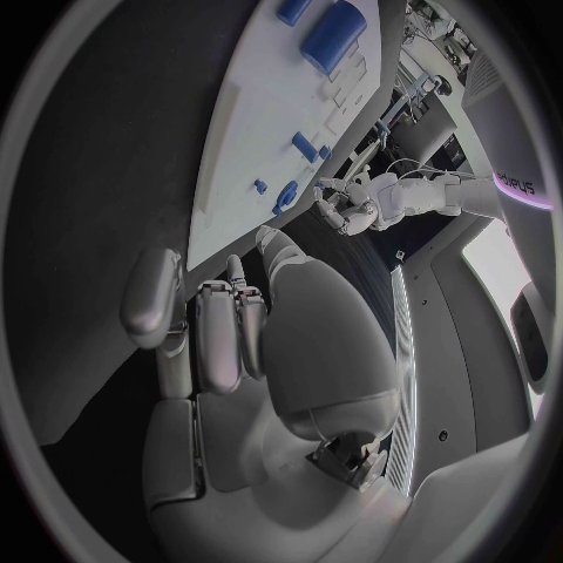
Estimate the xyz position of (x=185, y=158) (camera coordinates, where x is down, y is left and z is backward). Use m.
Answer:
(-0.081, 0.076, -0.103)

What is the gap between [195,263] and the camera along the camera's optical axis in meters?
0.22

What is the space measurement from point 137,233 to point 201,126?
0.09 meters

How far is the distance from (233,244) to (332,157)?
0.39 meters

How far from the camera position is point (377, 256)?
8.239 ft

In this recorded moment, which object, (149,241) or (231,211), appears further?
(231,211)

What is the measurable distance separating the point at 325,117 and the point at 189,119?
0.23 metres

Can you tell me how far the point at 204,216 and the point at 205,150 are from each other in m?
0.07

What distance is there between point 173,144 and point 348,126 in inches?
16.02

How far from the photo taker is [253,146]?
12.9 centimetres

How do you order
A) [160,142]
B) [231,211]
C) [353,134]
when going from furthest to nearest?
[353,134] → [231,211] → [160,142]

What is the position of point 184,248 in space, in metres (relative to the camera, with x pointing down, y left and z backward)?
(-0.034, 0.121, -0.184)

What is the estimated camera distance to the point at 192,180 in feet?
0.41

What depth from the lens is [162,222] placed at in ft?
0.41

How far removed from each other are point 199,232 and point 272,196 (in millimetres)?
162

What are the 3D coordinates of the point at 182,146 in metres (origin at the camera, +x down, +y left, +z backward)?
(-0.084, 0.073, -0.092)

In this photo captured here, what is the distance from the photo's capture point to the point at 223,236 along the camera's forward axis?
244 millimetres

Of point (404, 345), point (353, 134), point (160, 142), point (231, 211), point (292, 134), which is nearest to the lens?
point (160, 142)

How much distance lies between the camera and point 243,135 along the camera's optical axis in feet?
0.35

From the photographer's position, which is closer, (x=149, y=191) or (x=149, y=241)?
(x=149, y=191)

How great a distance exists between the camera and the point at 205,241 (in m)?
0.21

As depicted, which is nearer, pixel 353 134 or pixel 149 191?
pixel 149 191

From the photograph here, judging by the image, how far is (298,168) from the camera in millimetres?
290
